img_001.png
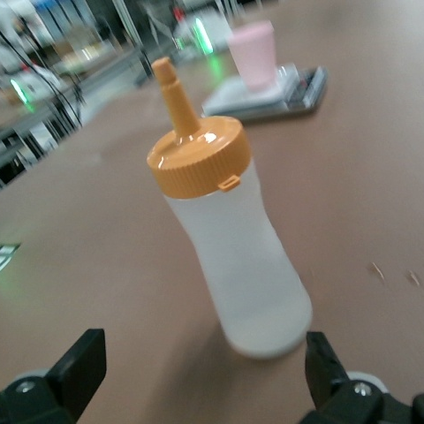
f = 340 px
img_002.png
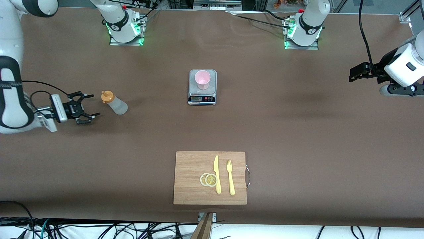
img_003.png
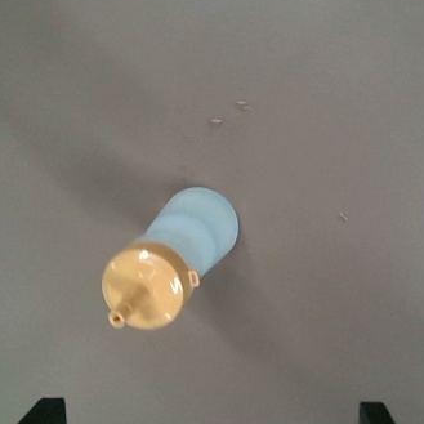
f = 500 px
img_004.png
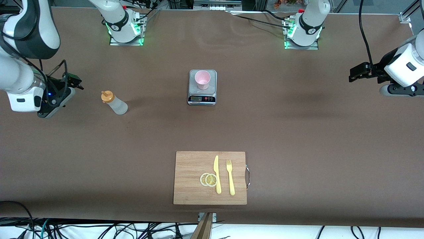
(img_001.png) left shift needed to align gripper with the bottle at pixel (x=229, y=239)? Nope.
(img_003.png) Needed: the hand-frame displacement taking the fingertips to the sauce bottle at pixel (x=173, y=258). Roughly 3.4 centimetres to the left, 2.6 centimetres up and 14.3 centimetres forward.
